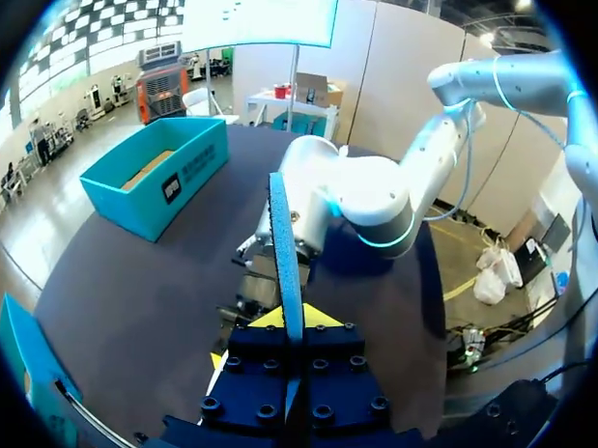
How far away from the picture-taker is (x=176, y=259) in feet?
1.145

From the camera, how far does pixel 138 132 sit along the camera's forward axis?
0.460 metres

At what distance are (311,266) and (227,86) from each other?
5.573 meters

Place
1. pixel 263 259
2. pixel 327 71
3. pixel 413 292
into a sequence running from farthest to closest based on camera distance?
pixel 327 71, pixel 413 292, pixel 263 259

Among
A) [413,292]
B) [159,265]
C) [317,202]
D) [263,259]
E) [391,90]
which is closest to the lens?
[263,259]

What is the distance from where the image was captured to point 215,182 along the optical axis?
0.523 m

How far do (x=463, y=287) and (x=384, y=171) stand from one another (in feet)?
5.702

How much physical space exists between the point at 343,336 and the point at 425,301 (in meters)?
0.379

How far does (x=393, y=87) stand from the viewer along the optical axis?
4.582ft

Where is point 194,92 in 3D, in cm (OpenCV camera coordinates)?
(-100.6, -128.6, 148.8)

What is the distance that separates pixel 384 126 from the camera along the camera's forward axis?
5.586 feet

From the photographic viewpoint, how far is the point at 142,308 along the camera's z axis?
0.869 feet

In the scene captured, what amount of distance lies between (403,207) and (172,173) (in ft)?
1.426

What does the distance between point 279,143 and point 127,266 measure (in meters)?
0.639

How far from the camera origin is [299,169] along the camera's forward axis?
0.282 metres

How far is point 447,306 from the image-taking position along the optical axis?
1.134 metres

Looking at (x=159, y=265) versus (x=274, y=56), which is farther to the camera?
(x=274, y=56)

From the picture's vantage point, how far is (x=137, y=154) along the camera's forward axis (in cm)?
49.3

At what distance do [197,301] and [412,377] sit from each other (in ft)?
1.310

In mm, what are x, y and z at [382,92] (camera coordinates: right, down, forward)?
(766, -1216, 1483)

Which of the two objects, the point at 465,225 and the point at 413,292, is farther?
the point at 465,225

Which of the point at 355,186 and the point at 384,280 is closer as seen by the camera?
the point at 355,186

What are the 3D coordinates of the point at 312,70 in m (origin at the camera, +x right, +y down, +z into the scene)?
(0.136, -1.512, 1.585)
